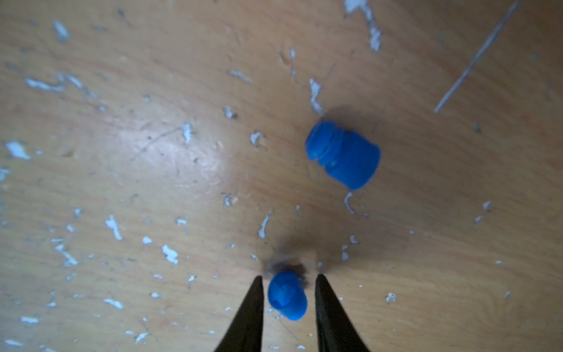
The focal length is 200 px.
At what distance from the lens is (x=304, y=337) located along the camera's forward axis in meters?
0.127

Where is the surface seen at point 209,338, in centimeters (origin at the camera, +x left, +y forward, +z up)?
(4.7, 12.3, -9.5)

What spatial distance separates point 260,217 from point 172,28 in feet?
0.209

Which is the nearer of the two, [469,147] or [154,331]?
[469,147]

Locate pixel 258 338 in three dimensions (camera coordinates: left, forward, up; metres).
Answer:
(0.012, 0.085, -0.066)

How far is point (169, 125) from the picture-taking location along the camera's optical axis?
0.064 metres

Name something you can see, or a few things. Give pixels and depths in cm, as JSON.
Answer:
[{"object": "table", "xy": [122, 152], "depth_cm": 6.7}]

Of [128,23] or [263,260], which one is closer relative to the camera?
[128,23]

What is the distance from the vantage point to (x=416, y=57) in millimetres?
58

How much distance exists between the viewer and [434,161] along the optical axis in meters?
0.074

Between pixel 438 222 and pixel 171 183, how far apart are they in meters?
0.113

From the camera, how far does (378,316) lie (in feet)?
0.395

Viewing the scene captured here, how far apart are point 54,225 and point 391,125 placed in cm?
13.4

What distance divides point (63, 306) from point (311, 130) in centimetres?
15.0

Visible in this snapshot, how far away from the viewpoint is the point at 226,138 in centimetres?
6.6

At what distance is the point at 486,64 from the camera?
0.197 feet

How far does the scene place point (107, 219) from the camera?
79mm

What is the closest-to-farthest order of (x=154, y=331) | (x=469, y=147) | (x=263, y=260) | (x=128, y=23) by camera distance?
(x=128, y=23)
(x=469, y=147)
(x=263, y=260)
(x=154, y=331)
